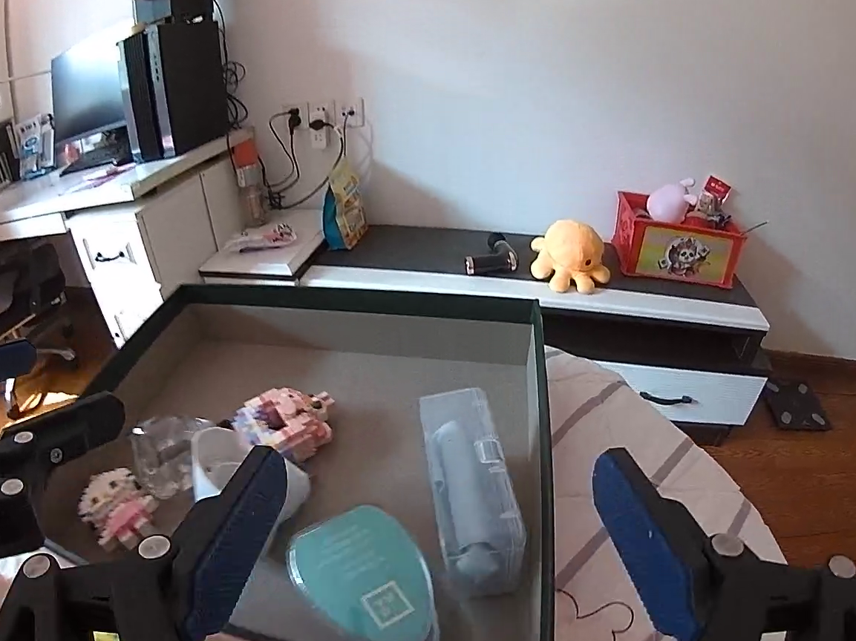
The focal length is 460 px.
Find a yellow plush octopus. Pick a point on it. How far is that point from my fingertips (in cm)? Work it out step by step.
Where the fingertips would meet: at (440, 461), depth: about 12.9 cm
Yellow plush octopus: at (567, 257), depth: about 101.8 cm
Forward = object depth - fingertip depth = 101.8 - 12.9 = 88.9 cm
Right of the fingertips: about 29.9 cm
Down from the fingertips: about -21.4 cm
Straight-line distance = sqrt(forward^2 + right^2 + down^2) = sqrt(88.9^2 + 29.9^2 + (-21.4)^2) = 96.2 cm
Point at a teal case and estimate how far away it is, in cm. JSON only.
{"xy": [364, 576], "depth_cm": 16.6}
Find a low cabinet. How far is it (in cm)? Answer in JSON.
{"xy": [416, 247], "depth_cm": 122.6}
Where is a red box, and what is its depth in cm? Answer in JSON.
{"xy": [684, 247], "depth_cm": 102.6}
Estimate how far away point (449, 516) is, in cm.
17.5
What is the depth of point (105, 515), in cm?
19.0
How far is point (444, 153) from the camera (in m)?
1.214
